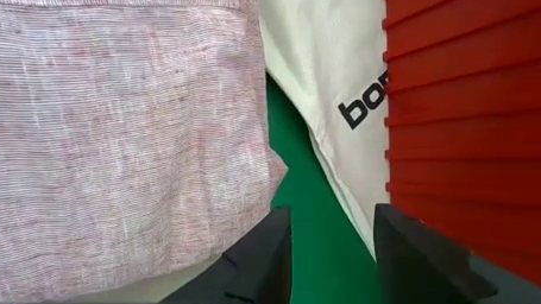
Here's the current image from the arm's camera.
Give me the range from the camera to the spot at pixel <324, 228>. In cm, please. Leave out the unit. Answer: 34.5
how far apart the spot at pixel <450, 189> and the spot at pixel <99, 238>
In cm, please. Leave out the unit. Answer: 25.5
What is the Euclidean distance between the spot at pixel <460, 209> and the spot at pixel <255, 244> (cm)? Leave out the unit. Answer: 26.3
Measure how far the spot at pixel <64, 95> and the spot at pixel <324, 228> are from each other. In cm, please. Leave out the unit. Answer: 24.3
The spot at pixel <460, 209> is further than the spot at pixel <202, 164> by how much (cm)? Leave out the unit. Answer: 9.6
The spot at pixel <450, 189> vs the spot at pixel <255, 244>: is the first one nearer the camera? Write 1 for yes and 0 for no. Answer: 0
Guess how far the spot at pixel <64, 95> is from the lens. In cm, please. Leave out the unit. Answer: 16.4
